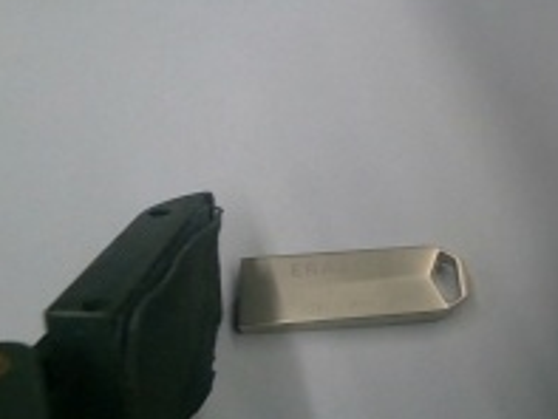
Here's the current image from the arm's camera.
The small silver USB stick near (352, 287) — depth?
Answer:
10.5 centimeters
